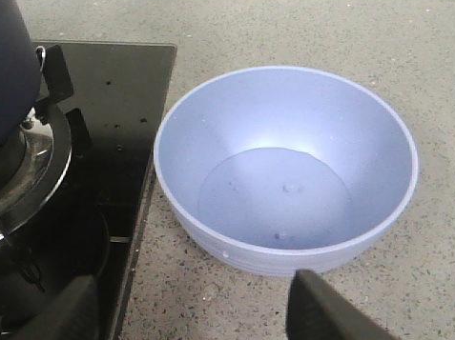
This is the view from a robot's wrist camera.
breadth of the light bowl at column 286, row 166: 140 mm
lens-to-light bowl at column 286, row 166 distance: 341 mm
